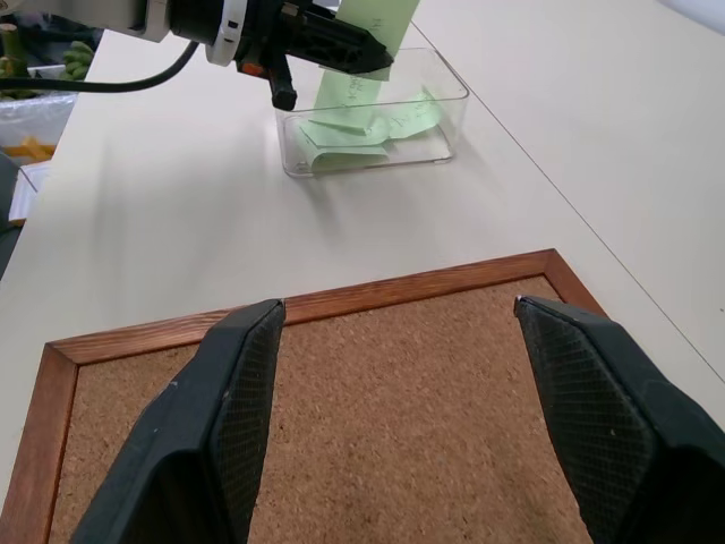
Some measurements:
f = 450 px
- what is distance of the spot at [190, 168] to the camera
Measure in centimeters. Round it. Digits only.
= 35
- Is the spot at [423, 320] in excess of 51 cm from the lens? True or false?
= False.
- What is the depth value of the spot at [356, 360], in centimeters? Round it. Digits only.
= 22
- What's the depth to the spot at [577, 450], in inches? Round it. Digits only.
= 3
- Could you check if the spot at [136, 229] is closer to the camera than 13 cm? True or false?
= False.
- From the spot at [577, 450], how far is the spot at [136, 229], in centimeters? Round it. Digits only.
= 29
